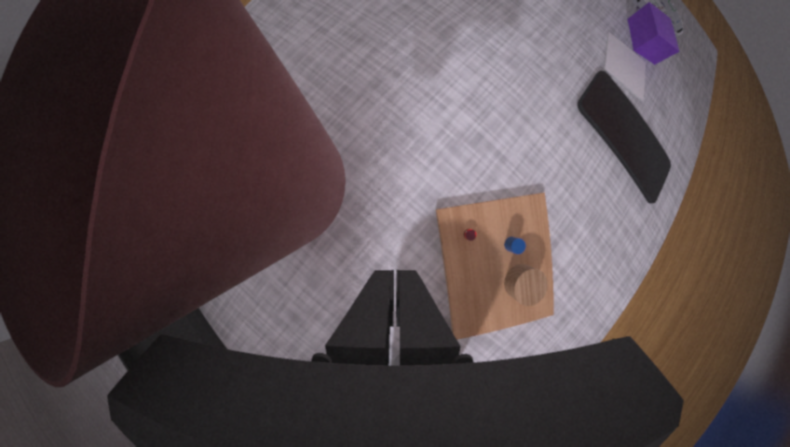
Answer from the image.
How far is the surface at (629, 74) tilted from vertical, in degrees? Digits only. 90
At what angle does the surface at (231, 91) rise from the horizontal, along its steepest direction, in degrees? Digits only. 89
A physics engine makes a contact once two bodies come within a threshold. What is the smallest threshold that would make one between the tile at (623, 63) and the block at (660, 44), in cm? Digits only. 0.5
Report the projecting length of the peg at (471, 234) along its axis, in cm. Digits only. 0.7
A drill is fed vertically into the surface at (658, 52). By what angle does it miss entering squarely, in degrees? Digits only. 90
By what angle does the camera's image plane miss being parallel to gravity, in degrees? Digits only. 87
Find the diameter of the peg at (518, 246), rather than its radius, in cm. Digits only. 1.3
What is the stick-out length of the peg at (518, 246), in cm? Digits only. 1.7
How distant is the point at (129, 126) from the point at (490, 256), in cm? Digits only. 24.9
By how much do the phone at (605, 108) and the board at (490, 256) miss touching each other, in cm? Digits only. 10.2
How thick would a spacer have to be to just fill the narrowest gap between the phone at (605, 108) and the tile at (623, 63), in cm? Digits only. 0.7
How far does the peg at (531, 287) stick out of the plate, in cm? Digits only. 2.4
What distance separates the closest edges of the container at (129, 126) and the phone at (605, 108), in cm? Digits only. 24.4
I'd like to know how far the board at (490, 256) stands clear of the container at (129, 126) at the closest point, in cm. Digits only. 7.9
